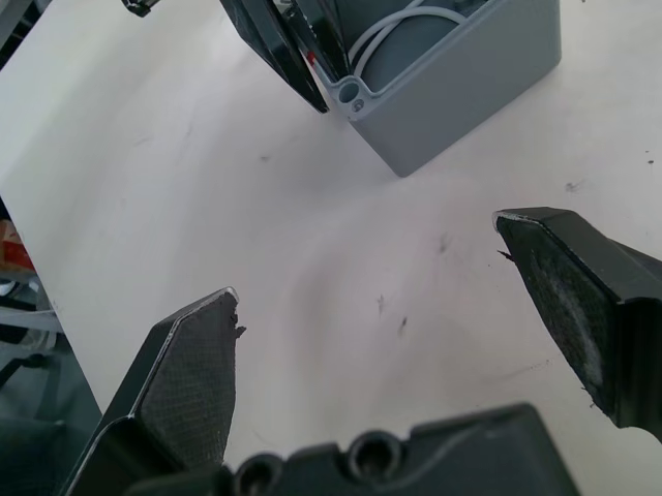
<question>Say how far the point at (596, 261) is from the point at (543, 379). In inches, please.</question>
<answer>about 2.3 inches</answer>
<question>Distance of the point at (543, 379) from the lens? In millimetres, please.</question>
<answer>about 110 millimetres</answer>
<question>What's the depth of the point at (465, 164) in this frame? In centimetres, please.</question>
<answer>about 14.7 centimetres</answer>
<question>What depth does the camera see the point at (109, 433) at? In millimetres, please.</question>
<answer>about 60 millimetres</answer>
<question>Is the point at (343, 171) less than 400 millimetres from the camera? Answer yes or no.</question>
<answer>yes</answer>
